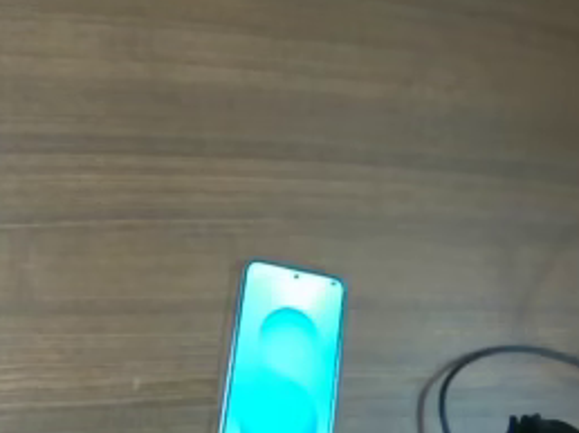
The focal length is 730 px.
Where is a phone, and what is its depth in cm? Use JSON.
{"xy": [283, 371], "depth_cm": 45.2}
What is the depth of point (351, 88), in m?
0.53
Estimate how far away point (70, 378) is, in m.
0.42
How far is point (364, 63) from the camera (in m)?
0.54
